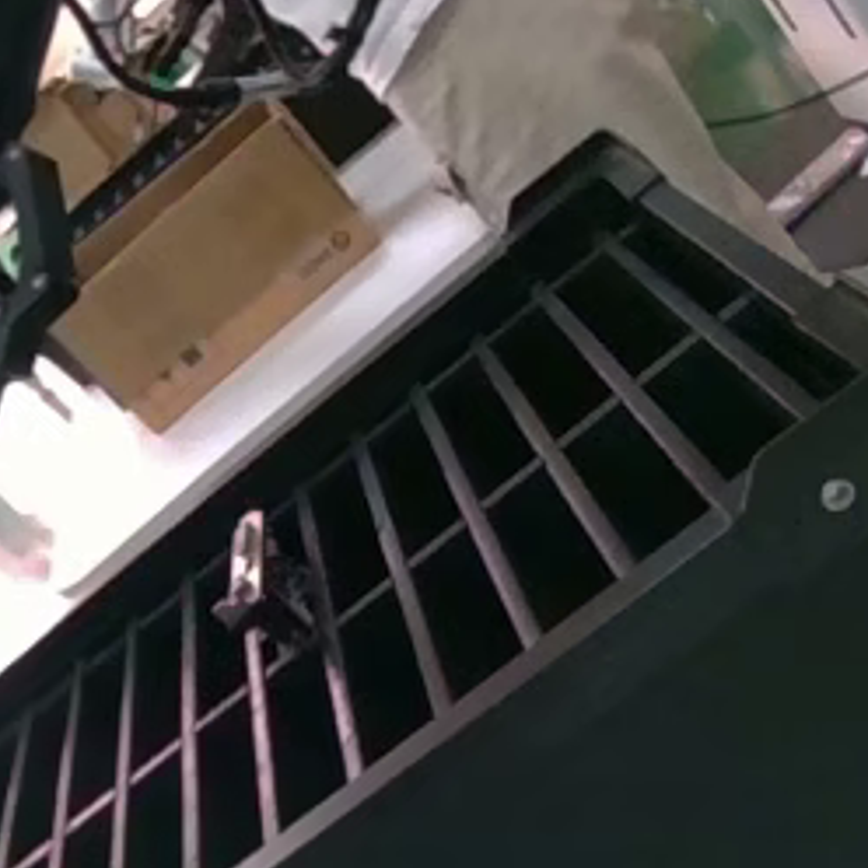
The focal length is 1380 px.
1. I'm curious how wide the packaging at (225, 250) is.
approximately 0.31 meters
